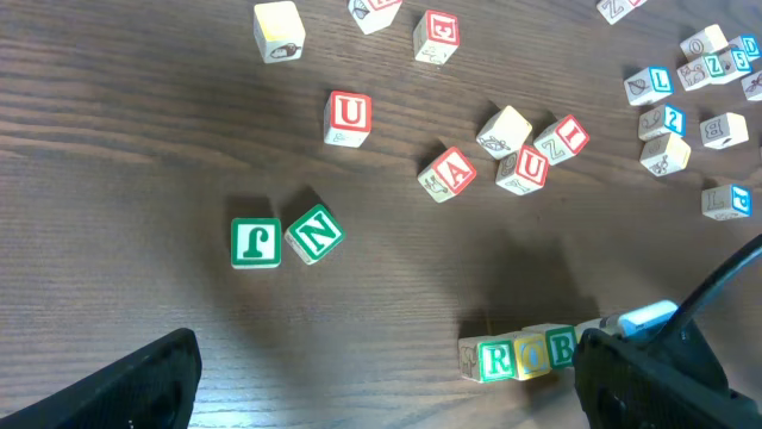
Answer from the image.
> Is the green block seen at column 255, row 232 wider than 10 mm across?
yes
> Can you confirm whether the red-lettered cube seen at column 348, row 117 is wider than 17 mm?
yes
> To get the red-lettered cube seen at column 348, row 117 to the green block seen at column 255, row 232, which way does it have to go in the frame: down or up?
down
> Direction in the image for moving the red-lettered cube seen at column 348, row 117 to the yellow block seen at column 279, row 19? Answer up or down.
up
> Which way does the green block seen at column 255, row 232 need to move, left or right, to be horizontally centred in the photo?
right
